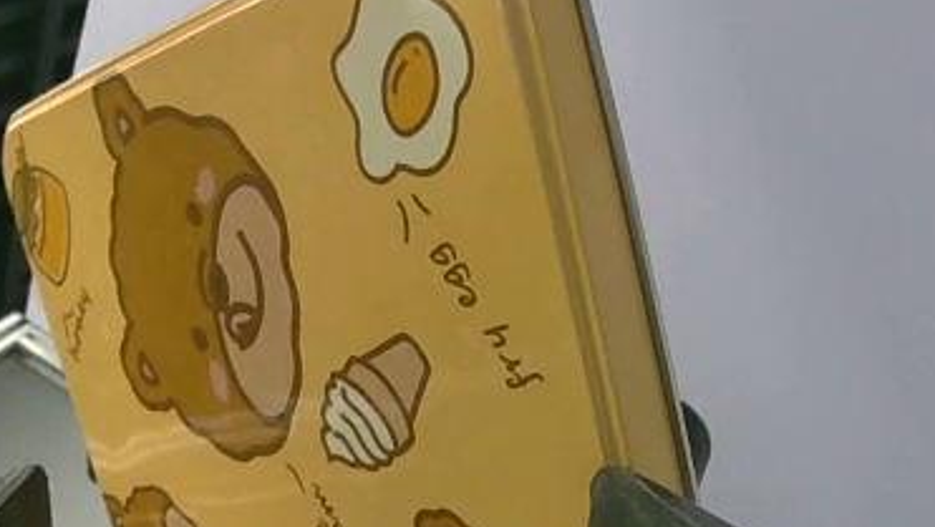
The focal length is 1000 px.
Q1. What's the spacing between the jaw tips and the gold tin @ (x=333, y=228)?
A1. 0.056 metres

